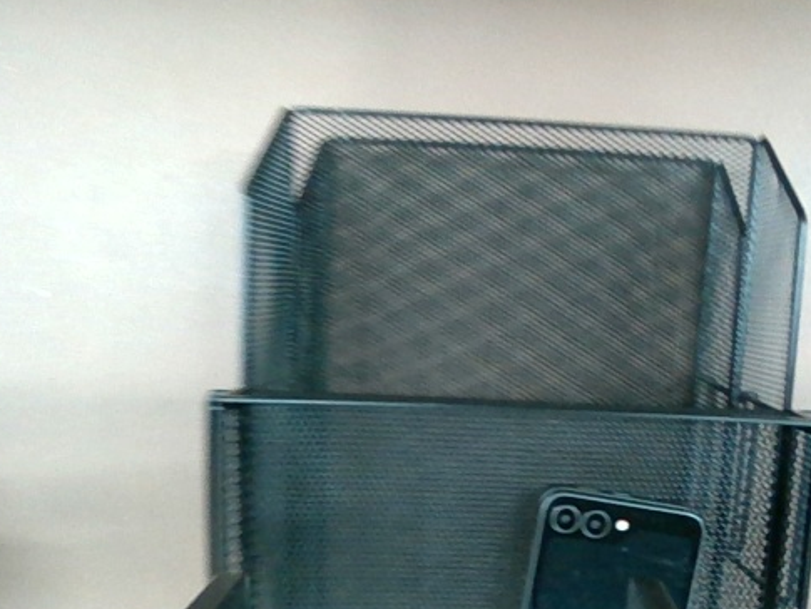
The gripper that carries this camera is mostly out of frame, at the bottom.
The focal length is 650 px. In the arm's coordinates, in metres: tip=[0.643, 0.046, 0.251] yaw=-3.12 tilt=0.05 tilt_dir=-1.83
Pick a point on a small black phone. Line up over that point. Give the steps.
Small black phone: at (606, 588)
Where the gripper would land: (461, 427)
Gap right in the picture ≈ 0.063 m
Gap up in the picture ≈ -0.046 m
Picture right, in the arm's axes = (cos(yaw), sin(yaw)) = (cos(-3.12), sin(-3.12)) = (-1.000, -0.022)
Picture up, in the arm's axes = (-sin(yaw), cos(yaw)) = (0.022, -1.000)
Move = gap right · picture right + gap up · picture up = 0.063 · (-1.000, -0.022) + (-0.046) · (0.022, -1.000) = (-0.064, 0.045) m
Target = tip + move = (0.643, 0.046) + (-0.064, 0.045) = (0.579, 0.091) m
Length of the move = √((-0.064)² + 0.045²) = 0.078 m
Lined up before moving (within 0.02 m)? 0.078 ≥ 0.02, so no
